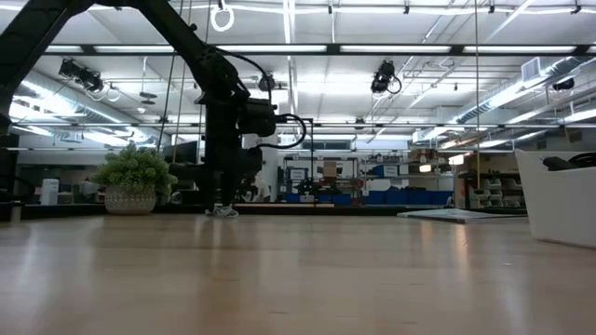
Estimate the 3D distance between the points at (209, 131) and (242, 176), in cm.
11.1
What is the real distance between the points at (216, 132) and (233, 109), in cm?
5.3
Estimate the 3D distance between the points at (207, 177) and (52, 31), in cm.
30.6
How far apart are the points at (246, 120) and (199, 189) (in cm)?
15.8
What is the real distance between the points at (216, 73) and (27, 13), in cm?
26.2
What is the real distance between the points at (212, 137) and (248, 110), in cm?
8.4
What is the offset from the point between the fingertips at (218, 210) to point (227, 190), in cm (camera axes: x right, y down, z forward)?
1.6, -4.0, 0.9
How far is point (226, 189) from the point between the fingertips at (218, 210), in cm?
4.5
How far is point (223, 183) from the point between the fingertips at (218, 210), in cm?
5.6
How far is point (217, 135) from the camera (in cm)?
55.1
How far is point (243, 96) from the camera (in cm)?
56.1
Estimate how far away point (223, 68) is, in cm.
54.5
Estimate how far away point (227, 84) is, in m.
0.546
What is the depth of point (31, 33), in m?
0.417
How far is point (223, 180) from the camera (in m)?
0.618
